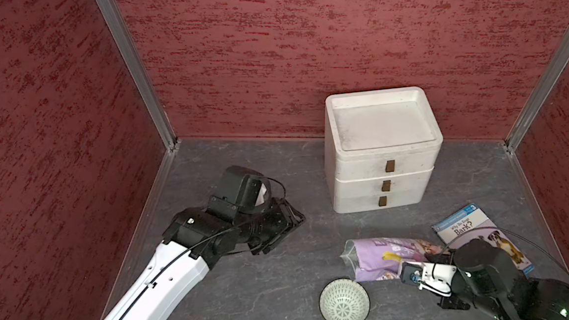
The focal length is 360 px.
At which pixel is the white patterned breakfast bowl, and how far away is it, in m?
(344, 303), 0.870 m
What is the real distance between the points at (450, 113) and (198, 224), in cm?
93.4
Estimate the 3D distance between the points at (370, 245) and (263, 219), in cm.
20.4
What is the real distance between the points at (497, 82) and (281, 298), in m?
0.884
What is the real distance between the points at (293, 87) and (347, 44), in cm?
21.6
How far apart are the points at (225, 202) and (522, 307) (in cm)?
45.2
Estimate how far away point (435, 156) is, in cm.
92.4
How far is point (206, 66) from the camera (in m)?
1.042
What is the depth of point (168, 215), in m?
1.040
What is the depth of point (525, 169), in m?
1.212
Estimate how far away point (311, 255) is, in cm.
96.1
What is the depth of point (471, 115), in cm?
118.6
